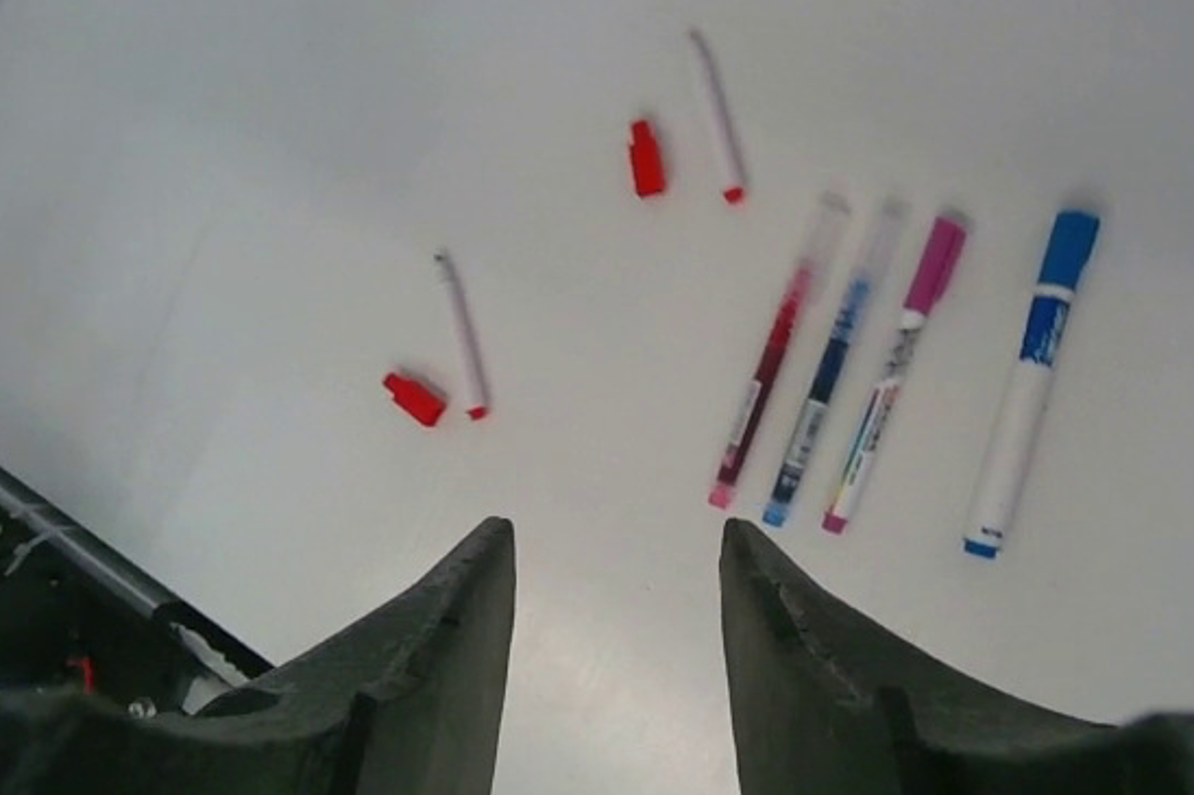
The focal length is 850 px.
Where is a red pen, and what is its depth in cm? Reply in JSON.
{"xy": [831, 216], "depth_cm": 37.5}
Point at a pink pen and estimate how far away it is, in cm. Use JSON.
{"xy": [948, 236], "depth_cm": 35.3}
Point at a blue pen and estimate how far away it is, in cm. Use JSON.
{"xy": [885, 236], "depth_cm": 36.8}
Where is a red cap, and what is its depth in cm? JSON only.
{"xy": [410, 390], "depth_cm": 42.4}
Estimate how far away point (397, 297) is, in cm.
43.8
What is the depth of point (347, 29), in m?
0.453
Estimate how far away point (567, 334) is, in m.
0.410
